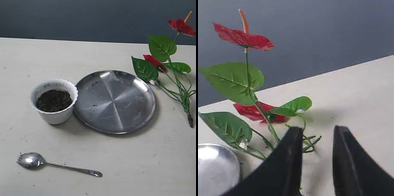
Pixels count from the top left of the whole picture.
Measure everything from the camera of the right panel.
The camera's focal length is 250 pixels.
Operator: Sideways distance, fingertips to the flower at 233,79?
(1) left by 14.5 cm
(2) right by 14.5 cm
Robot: 1
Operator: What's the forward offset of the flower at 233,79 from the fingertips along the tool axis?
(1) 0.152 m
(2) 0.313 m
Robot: 2
